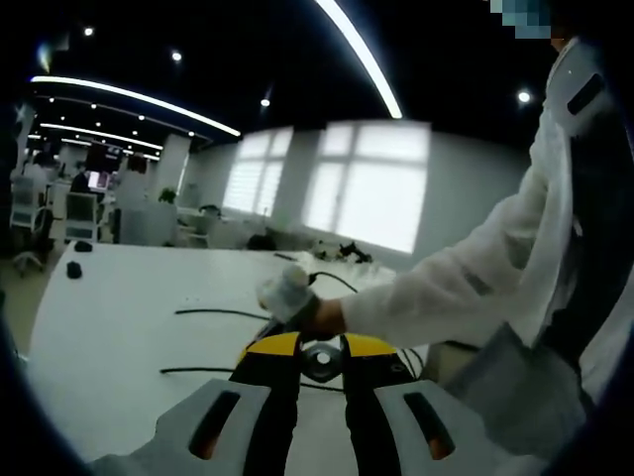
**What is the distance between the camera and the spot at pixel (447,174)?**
The spot at pixel (447,174) is at a depth of 2.02 metres.

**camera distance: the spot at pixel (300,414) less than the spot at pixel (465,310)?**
No.

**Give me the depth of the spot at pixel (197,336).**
From the lens, the spot at pixel (197,336) is about 0.36 metres away.

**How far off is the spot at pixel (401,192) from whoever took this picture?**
The spot at pixel (401,192) lies at roughly 2.32 metres from the camera.

